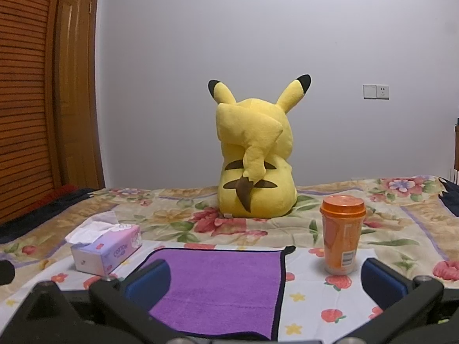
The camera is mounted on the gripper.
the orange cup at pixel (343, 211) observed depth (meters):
0.475
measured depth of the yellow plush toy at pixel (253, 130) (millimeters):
785
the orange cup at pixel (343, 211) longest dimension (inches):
5.7
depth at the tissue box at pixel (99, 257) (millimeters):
487
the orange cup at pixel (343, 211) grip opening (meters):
0.065
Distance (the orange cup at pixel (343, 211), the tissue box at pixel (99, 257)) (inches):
18.3
